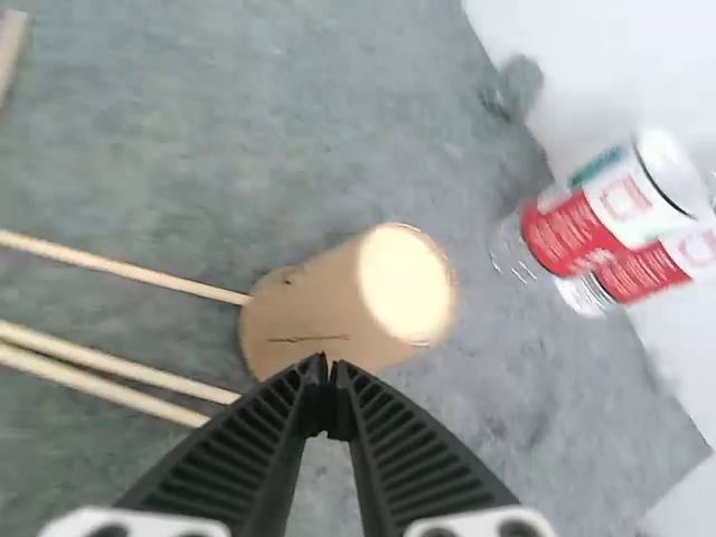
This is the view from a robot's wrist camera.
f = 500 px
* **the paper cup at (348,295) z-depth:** 172 mm.
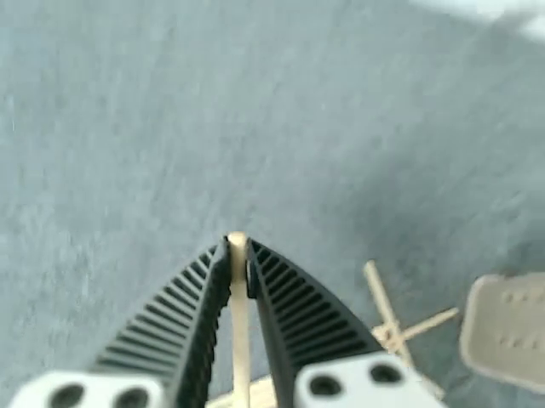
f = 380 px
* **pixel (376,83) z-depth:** 343 mm.
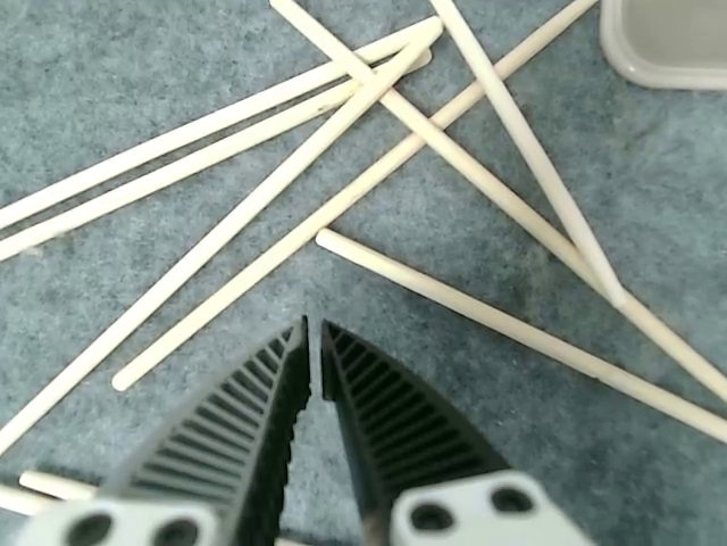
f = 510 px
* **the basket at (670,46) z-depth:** 160 mm.
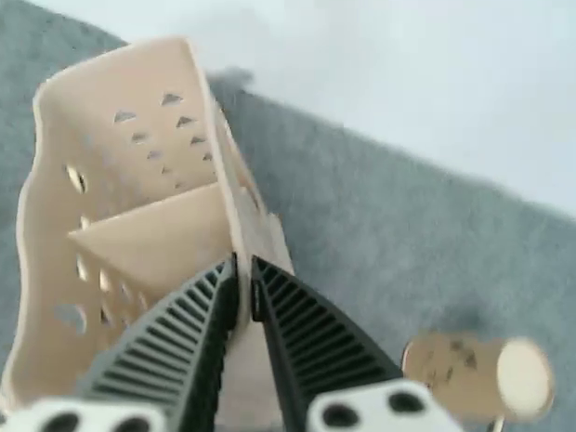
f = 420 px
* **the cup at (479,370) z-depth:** 288 mm.
